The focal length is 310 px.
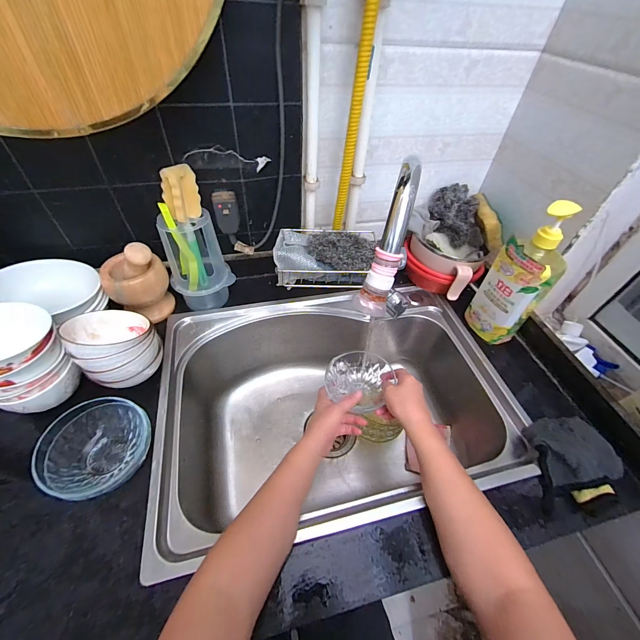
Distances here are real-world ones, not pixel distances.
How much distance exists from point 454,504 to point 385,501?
3.76 inches

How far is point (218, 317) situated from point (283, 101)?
0.393m

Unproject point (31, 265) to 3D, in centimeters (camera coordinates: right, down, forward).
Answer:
(-51.0, -9.6, 54.5)

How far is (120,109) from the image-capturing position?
0.356 meters

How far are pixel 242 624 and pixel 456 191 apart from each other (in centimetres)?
73.9

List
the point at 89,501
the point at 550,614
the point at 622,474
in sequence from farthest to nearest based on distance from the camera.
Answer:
the point at 622,474 > the point at 89,501 > the point at 550,614

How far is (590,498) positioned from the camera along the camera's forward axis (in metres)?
0.419

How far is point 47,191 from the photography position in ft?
1.669

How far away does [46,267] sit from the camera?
0.568m

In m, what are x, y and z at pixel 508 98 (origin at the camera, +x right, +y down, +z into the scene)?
(0.347, -0.409, 0.569)

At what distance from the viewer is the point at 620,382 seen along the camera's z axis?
1.902ft

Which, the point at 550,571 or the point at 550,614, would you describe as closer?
the point at 550,614

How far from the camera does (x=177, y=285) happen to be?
58.8cm

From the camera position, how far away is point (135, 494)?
0.406m

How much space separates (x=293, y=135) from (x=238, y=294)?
0.322 metres

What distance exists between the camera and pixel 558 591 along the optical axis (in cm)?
64.6

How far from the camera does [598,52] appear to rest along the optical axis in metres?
0.436

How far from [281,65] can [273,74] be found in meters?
0.017

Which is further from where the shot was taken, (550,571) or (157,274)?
(550,571)

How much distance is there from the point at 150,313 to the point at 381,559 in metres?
0.540

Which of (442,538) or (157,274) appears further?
(157,274)

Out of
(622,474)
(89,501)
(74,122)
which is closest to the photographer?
(74,122)

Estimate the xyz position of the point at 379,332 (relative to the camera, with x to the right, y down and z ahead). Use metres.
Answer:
(0.133, 0.029, 0.689)
